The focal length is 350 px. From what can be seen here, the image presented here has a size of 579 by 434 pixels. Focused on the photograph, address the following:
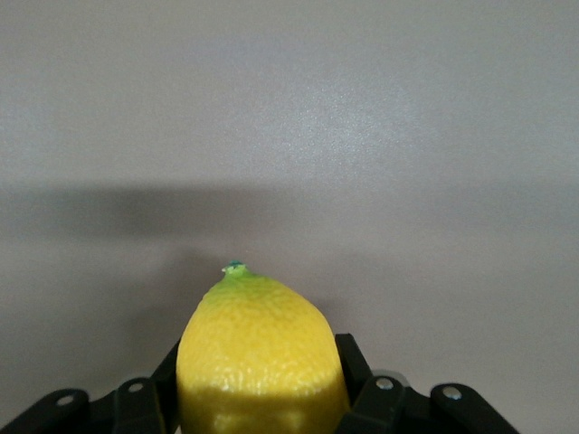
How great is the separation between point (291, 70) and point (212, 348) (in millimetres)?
146

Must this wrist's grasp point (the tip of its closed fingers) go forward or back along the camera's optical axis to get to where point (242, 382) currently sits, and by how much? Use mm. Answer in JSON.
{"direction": "back", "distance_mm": 68}

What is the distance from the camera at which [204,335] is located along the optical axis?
0.107 m

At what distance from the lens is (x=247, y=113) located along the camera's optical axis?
0.187 metres

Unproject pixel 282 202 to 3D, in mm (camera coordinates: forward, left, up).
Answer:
(196, 5, 9)

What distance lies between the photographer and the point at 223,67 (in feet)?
0.600

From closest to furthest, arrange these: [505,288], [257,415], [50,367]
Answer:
[257,415], [50,367], [505,288]

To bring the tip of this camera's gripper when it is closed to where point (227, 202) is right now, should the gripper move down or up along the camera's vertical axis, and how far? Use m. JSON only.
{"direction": "up", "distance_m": 0.068}

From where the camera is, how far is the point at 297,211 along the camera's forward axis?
0.197 meters

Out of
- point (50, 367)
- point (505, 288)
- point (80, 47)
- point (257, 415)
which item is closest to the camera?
point (257, 415)

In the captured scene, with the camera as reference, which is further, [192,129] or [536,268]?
[536,268]

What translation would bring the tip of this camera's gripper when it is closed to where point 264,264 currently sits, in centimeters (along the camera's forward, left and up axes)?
(3.6, 0.5, 3.4)

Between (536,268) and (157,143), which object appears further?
(536,268)

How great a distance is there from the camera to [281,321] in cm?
10.7

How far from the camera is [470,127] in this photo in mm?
200

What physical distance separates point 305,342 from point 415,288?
126 mm

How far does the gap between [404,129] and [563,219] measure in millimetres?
116

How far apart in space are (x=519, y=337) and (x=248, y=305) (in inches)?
7.93

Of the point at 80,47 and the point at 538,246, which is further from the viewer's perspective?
the point at 538,246

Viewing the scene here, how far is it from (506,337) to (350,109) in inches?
6.85

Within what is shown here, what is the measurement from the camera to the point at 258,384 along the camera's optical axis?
96 millimetres

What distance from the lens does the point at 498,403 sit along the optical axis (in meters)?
0.228

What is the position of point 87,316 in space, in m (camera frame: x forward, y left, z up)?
(0.194, 0.115, -0.055)

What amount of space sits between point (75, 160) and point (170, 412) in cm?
13.7

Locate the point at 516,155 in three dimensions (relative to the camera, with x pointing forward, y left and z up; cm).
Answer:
(20.5, -13.2, 3.7)

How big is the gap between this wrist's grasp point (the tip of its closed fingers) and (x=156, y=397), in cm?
6.6

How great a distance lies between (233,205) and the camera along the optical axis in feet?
0.635
